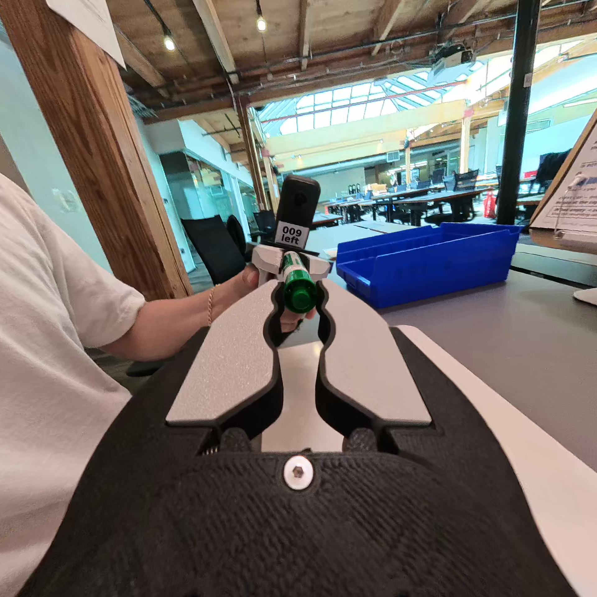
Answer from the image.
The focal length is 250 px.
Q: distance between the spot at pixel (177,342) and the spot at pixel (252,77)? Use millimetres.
5832 millimetres.
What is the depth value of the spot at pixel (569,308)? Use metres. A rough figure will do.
0.36 metres.
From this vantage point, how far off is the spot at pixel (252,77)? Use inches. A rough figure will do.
178 inches.
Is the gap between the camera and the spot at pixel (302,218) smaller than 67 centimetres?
Yes.
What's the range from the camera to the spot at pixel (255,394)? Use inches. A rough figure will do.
3 inches.
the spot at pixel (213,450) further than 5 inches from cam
No.
